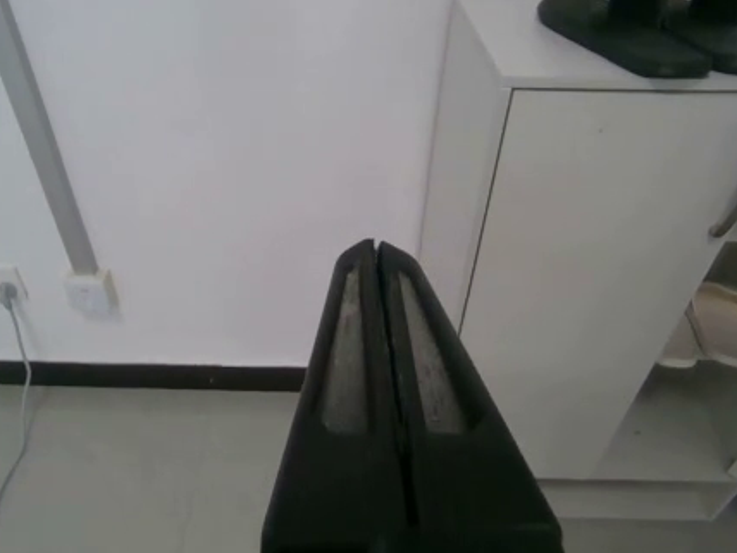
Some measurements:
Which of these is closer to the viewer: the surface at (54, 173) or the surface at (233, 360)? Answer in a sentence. Between the surface at (54, 173) and the surface at (233, 360), the lens is nearest to the surface at (54, 173).
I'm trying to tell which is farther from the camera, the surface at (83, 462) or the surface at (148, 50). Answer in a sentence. For the surface at (83, 462) versus the surface at (148, 50), the deeper object is the surface at (83, 462).
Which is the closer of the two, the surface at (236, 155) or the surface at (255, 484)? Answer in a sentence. Checking the surface at (236, 155) against the surface at (255, 484), the one with less depth is the surface at (236, 155).
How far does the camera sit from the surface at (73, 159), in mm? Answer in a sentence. The depth at the surface at (73, 159) is 857 millimetres.
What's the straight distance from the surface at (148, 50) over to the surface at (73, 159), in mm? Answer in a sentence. distance from the surface at (148, 50) to the surface at (73, 159) is roughly 225 millimetres
